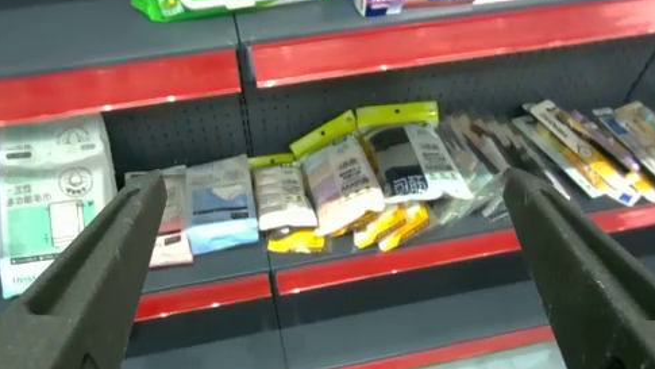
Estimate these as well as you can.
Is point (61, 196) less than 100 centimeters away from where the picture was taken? Yes
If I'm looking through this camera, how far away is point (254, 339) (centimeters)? 106.7 centimeters
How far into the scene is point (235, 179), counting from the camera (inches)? 32.6 inches
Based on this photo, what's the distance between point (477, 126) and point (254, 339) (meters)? 0.698 meters
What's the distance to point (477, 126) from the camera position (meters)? 0.952 meters
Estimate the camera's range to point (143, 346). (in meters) 1.036 meters
